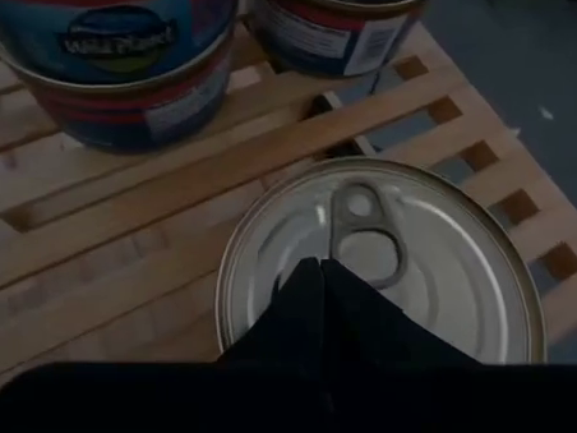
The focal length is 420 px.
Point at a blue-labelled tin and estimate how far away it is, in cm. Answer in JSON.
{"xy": [333, 37], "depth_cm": 16.2}
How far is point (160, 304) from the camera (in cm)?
14.1
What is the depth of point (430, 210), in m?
0.143
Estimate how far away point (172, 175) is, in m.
0.158
